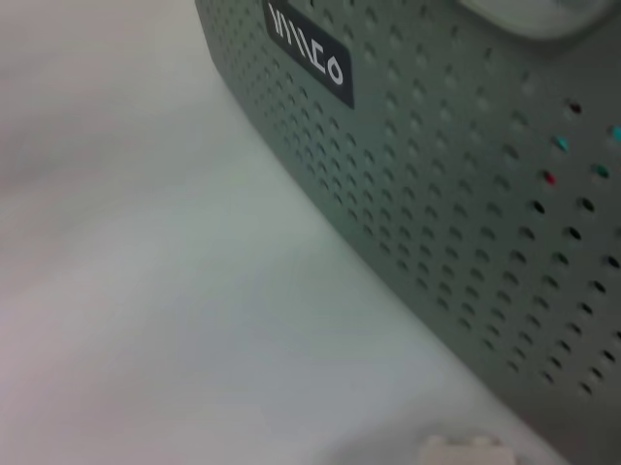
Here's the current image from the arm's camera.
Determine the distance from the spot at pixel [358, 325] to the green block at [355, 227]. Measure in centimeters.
no green block in view
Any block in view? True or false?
true
